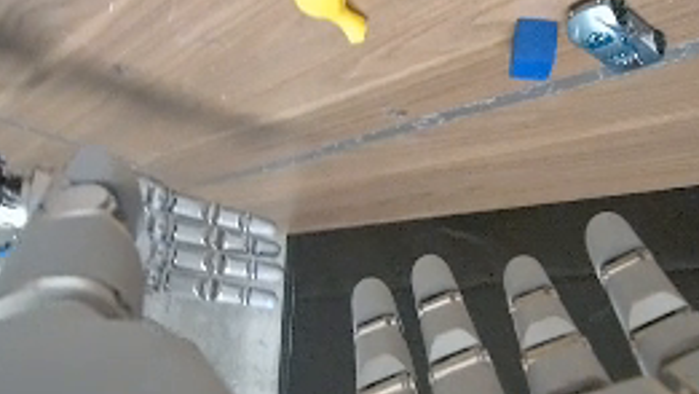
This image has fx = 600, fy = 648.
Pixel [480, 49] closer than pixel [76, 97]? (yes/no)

Yes.

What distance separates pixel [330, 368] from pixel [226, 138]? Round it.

Around 0.48 m.

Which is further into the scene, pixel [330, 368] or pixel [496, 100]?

Probably pixel [330, 368].

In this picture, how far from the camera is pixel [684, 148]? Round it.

Its depth is about 0.53 m.

